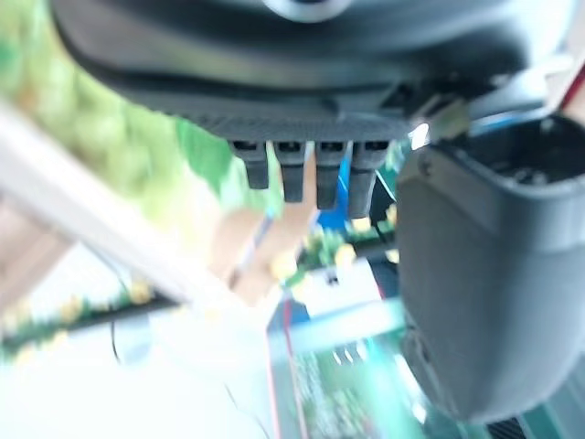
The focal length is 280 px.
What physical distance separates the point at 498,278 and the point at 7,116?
0.194 metres

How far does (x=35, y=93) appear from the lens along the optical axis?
6.14 inches

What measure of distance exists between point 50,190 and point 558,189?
9.27 inches

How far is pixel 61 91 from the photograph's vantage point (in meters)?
0.162

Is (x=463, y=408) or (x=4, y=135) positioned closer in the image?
(x=463, y=408)

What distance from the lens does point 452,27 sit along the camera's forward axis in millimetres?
40

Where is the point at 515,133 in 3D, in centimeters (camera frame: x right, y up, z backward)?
(4.1, 1.9, -5.5)

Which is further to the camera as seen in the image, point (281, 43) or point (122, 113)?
point (122, 113)

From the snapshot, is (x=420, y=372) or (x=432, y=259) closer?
(x=432, y=259)

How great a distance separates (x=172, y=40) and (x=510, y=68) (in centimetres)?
5.6

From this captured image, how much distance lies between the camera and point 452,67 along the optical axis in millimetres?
46

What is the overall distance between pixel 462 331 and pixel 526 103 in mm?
65

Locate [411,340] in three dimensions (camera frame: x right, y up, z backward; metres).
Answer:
(0.045, -0.048, -0.119)

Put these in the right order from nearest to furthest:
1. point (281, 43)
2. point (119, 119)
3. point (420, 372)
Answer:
point (281, 43), point (420, 372), point (119, 119)

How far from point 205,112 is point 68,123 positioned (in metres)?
0.169

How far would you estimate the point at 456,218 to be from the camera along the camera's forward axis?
6.3cm

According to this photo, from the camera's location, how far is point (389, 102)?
0.175ft

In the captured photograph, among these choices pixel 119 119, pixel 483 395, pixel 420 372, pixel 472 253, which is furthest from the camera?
pixel 119 119

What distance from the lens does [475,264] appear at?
64mm

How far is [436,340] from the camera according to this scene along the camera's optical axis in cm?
10.2

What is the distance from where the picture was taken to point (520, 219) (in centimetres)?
5.0

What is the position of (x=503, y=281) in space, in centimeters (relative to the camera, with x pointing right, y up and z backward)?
(4.3, -1.1, -6.1)

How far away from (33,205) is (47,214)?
0.037 feet
